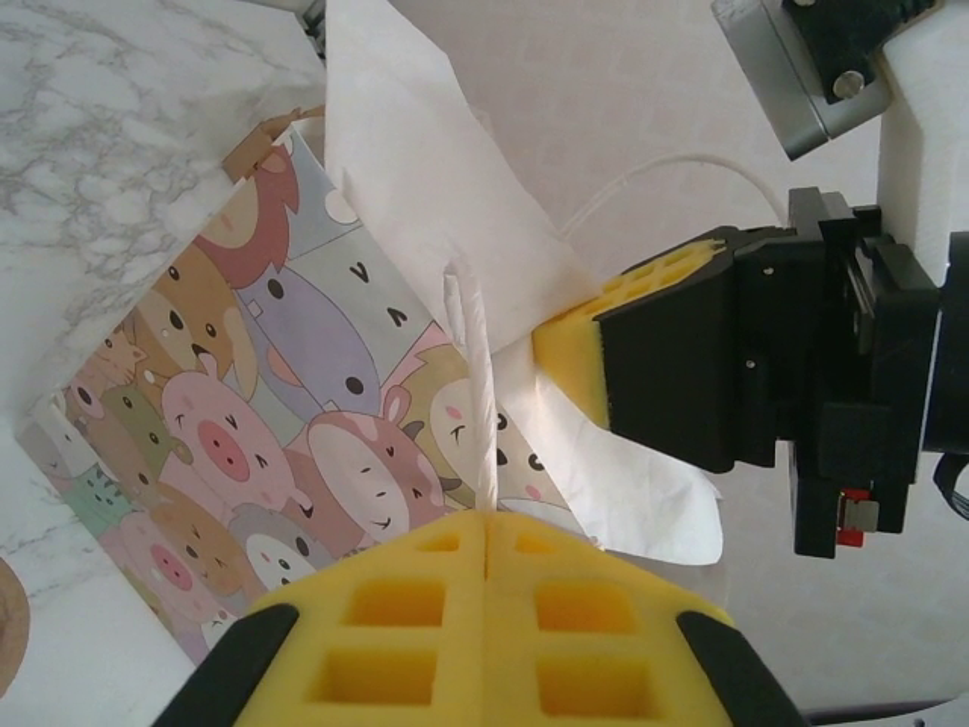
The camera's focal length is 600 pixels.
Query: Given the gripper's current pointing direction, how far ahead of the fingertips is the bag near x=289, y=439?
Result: 0.086 meters more.
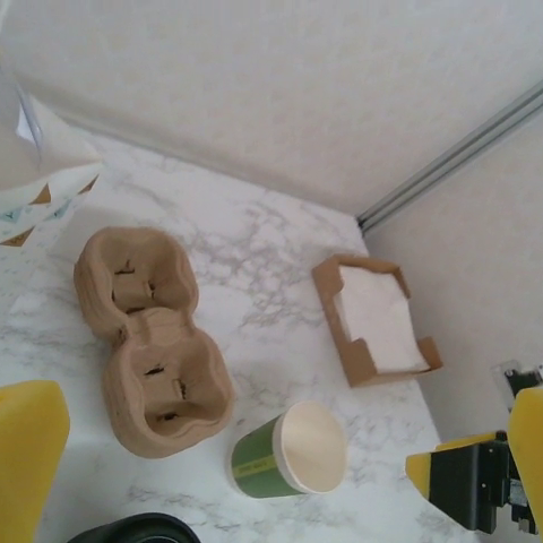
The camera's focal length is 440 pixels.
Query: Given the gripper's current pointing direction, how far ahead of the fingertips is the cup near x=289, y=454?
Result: 0.207 meters more.
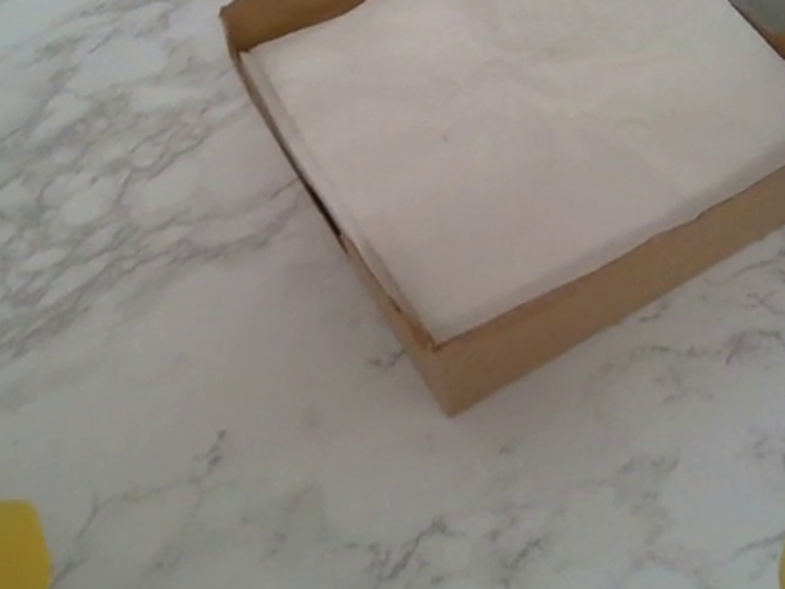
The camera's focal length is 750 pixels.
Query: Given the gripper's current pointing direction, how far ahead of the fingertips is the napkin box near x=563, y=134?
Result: 0.231 meters more.
